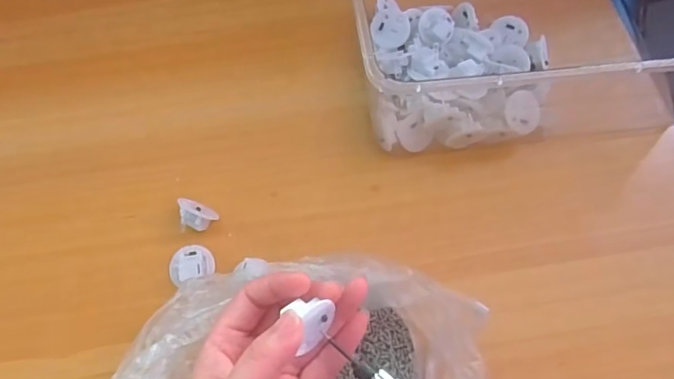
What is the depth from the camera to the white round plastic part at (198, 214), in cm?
38.6
